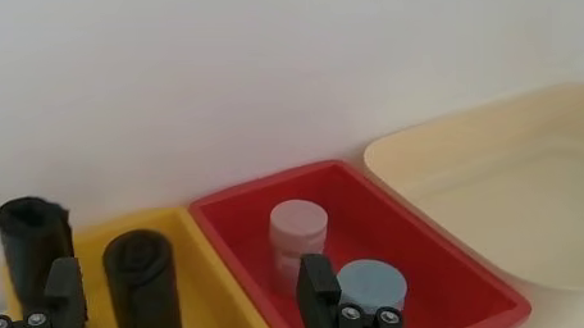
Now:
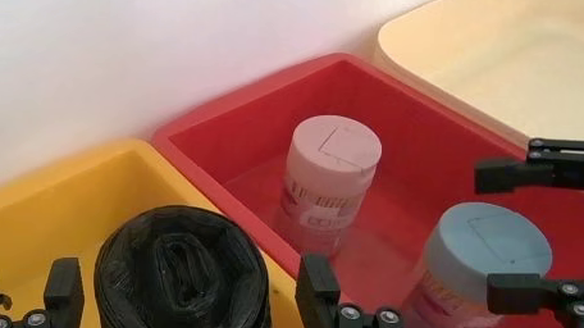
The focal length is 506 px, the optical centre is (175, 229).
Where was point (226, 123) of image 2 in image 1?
[241, 201]
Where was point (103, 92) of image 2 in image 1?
[158, 177]
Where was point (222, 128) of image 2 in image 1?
[238, 204]
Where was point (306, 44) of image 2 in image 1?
[308, 152]
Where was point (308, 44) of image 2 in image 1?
[310, 152]
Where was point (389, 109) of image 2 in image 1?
[362, 200]
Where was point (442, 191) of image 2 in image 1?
[393, 261]
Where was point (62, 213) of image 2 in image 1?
hidden
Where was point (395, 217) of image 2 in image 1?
hidden
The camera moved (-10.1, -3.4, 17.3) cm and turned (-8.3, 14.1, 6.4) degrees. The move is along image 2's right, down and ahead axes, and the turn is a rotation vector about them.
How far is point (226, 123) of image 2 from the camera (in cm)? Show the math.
Match in image 1: (241, 201)
Lens distortion: small
With the camera's turn undone = (241, 201) rotated by (8.3, -14.1, -6.4) degrees = (108, 126)
Disparity in x = 108 - 226 = -118 px
Pixels from centre = 108 - 175 = -67 px
Depth = (focal length · move right - pixels from centre · move ahead) / disparity = (506 · (-10.1) - (-67) · 17.3) / (-118) = (-5110.6 - (-1159.1)) / (-118) = -3951.5 / (-118) = 33.5 cm
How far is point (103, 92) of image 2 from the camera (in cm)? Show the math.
Match in image 1: (158, 177)
Lens distortion: small
With the camera's turn undone = (158, 177) rotated by (8.3, -14.1, -6.4) degrees = (17, 107)
Disparity in x = 17 - 103 = -86 px
Pixels from centre = 17 - 175 = -158 px
Depth = (focal length · move right - pixels from centre · move ahead) / disparity = (506 · (-10.1) - (-158) · 17.3) / (-86) = (-5110.6 - (-2733.4)) / (-86) = -2377.2 / (-86) = 27.6 cm
